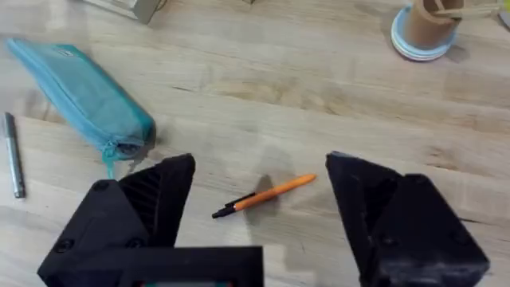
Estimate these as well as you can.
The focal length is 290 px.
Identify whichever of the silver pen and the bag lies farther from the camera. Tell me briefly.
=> Looks like the silver pen.
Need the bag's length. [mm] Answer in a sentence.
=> It comes to about 208 millimetres.
